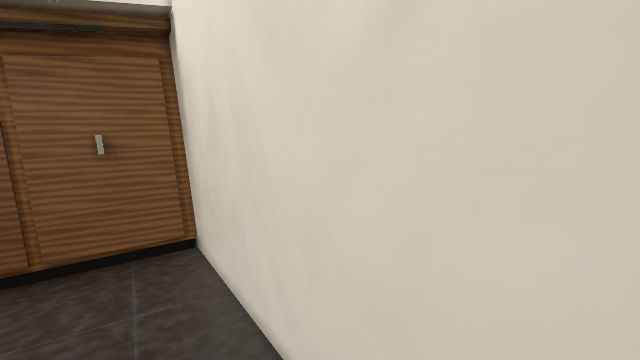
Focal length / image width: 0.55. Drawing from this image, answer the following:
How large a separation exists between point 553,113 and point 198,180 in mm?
1217

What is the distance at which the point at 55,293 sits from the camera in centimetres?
116.3

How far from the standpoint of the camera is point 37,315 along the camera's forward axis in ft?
3.303

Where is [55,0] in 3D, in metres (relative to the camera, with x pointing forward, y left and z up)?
(1.100, 0.809, 0.549)

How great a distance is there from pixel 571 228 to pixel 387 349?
0.238 m

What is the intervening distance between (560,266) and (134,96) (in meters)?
1.466

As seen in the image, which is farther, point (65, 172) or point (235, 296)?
point (65, 172)

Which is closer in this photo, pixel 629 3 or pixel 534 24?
pixel 629 3

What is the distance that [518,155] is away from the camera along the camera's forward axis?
0.215 meters

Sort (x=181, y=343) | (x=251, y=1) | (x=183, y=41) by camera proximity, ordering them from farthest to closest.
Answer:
(x=183, y=41) → (x=181, y=343) → (x=251, y=1)

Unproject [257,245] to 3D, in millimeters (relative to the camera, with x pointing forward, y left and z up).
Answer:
(735, 128, -134)

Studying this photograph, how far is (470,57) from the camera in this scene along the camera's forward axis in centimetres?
23.5

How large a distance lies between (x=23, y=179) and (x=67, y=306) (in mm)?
492

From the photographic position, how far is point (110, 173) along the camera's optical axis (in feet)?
4.366

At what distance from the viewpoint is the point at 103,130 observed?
131.3cm

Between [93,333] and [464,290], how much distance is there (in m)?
0.936

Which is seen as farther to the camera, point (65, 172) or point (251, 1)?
point (65, 172)

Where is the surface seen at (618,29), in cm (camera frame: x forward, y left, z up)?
(16.5, -13.7, 6.9)

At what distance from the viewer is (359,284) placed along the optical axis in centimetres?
40.0

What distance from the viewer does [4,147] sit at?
1.186 m

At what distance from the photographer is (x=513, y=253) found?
0.747 feet

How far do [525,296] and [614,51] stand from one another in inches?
5.69

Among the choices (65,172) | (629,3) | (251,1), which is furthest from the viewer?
(65,172)
